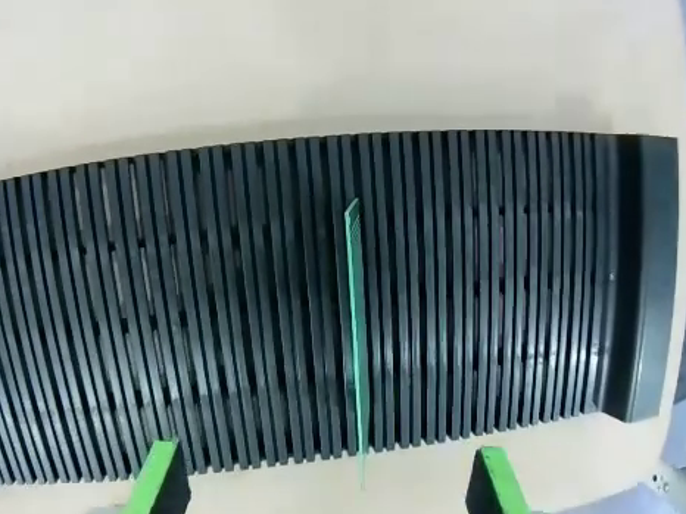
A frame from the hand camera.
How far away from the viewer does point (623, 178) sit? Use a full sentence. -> The camera depth at point (623, 178) is 28.4 cm.
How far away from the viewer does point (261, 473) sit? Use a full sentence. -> The camera depth at point (261, 473) is 30.2 cm.
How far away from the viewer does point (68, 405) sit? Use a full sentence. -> The camera depth at point (68, 405) is 25.5 cm.
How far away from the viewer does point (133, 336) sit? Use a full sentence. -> The camera depth at point (133, 336) is 25.5 cm.
